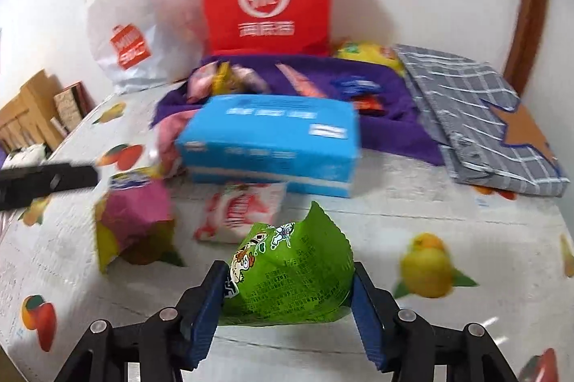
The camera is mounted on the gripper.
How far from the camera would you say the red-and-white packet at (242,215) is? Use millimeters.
196 mm.
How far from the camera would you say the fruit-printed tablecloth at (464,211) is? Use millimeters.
210 mm.
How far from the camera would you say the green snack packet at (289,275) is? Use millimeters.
88 mm.
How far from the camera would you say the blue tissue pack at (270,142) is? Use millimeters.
191 mm.
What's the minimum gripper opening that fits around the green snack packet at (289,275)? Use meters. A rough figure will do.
0.05 m.
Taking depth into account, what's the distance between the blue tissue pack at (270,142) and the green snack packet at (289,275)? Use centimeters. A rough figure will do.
13 cm.
